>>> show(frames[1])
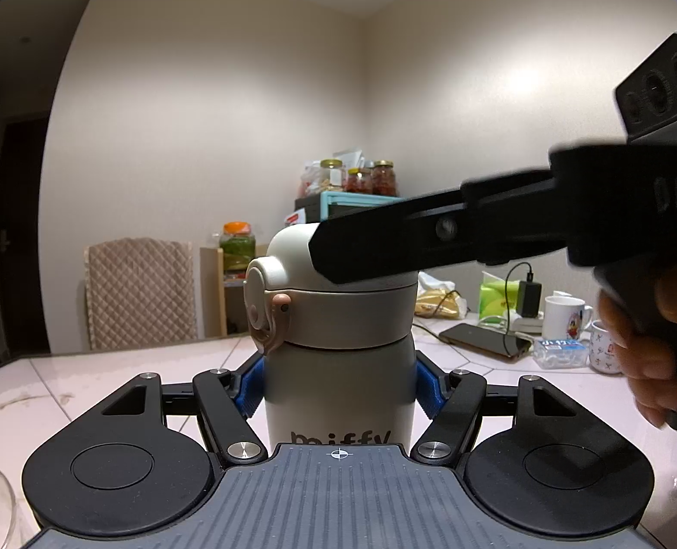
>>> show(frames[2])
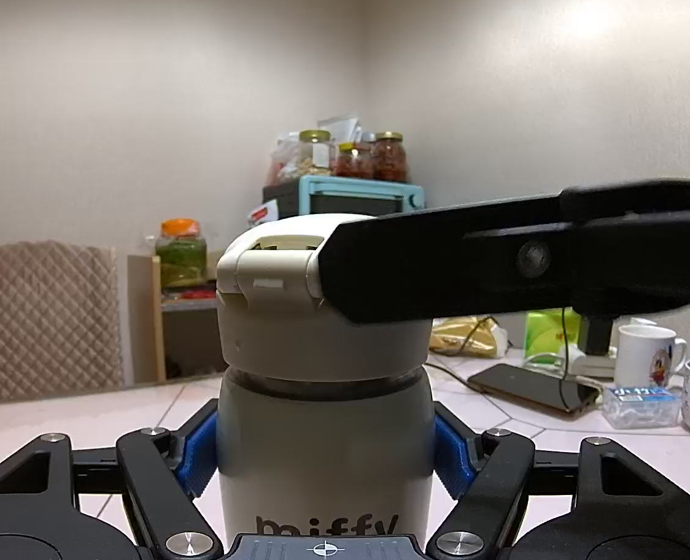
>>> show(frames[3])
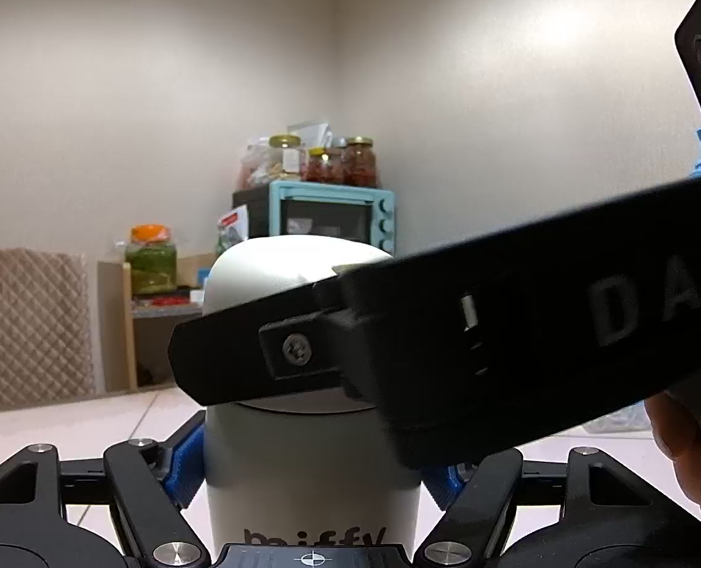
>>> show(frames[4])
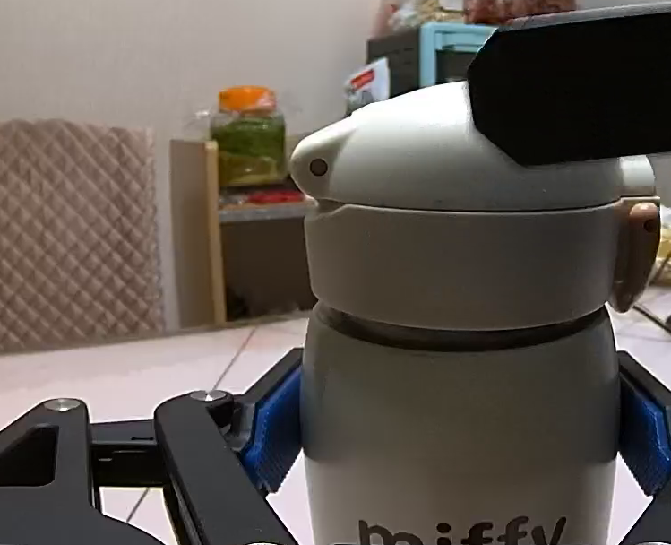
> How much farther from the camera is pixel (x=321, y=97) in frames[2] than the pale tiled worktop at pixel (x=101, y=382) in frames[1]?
1193 millimeters
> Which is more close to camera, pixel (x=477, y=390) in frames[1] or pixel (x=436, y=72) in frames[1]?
Pixel (x=477, y=390) in frames[1]
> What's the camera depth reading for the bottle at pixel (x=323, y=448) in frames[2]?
97 millimeters
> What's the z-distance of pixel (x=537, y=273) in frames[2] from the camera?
76 millimeters
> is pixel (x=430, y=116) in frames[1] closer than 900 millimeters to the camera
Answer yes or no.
No
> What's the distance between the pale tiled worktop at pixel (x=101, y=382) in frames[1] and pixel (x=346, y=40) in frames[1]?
1854 millimeters
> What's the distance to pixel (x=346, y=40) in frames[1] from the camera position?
1445 millimeters
